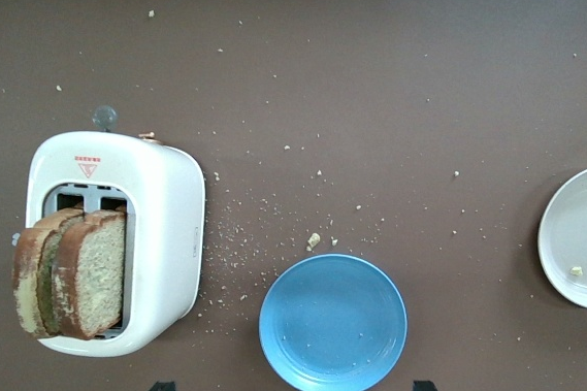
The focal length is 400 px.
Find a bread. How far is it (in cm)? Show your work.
Pixel: (36, 247)
Opposite edges: (29, 333), (53, 213)
Apparent span = √((53 − 29)² + (333 − 213)²) = 122 px
Actual span ≈ 10.3 cm
Depth = focal length × actual span / apparent span = 400 × 10.3 / 122 = 33.8 cm
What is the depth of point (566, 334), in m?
0.565
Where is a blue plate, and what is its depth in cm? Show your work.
Pixel: (332, 314)
Opposite edges: (281, 376), (384, 273)
Apparent span = √((384 − 281)² + (376 − 273)²) = 146 px
Actual span ≈ 19.7 cm
Depth = focal length × actual span / apparent span = 400 × 19.7 / 146 = 54.0 cm
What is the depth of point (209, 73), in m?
0.520
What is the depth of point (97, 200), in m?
0.380
